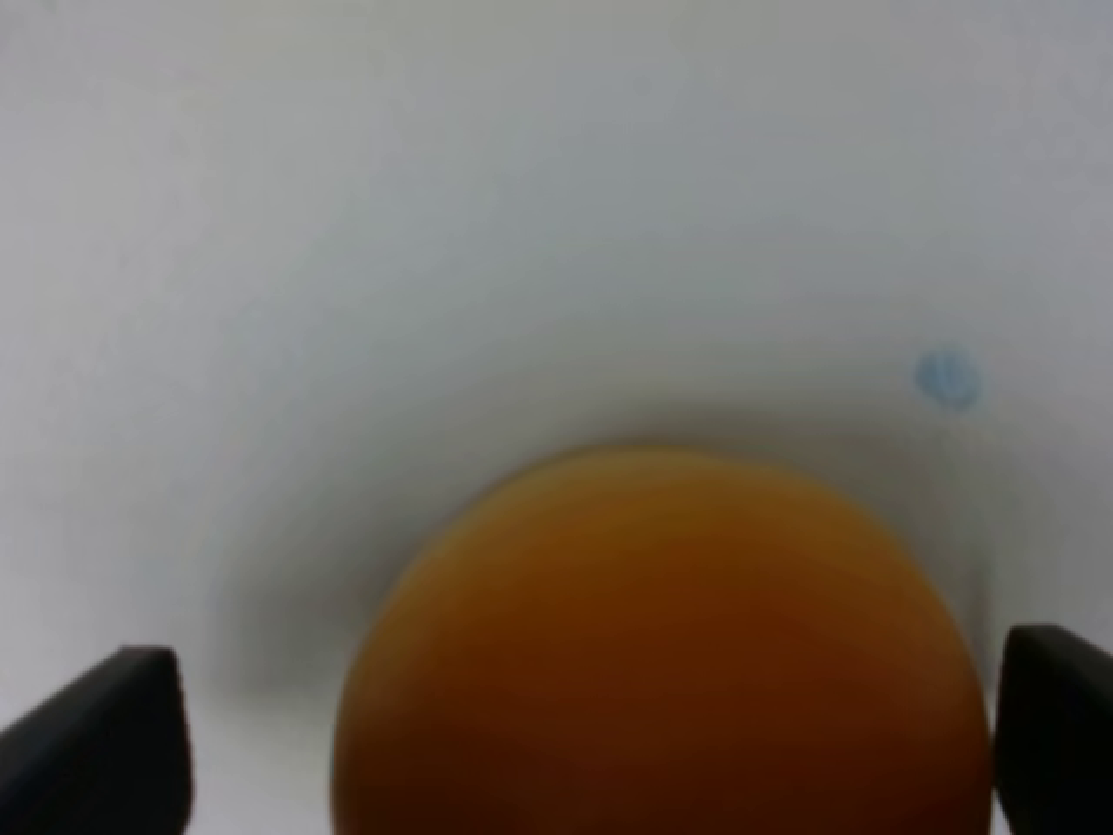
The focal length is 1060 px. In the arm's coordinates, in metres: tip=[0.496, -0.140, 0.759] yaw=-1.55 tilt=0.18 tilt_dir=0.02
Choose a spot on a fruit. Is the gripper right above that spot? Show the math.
Fruit: pixel (663, 644)
Spot straight below the gripper: (582, 683)
Gap right in the image ≈ 0.007 m
Gap up in the image ≈ 0.010 m
Image right, in the arm's axes = (cos(yaw), sin(yaw)) = (cos(-1.55), sin(-1.55)) = (0.021, -1.000)
Image up, in the arm's axes = (-sin(yaw), cos(yaw)) = (1.000, 0.021)
Move = gap right × image right + gap up × image up = 0.007 × (0.021, -1.000) + 0.010 × (1.000, 0.021) = (0.010, -0.007) m
Goal = tip + move = (0.496, -0.140) + (0.010, -0.007) = (0.506, -0.147) m
Distance to move = √(0.010² + (-0.007)²) = 0.012 m
Lined up (within 0.02 m)? 0.012 < 0.02, so yes
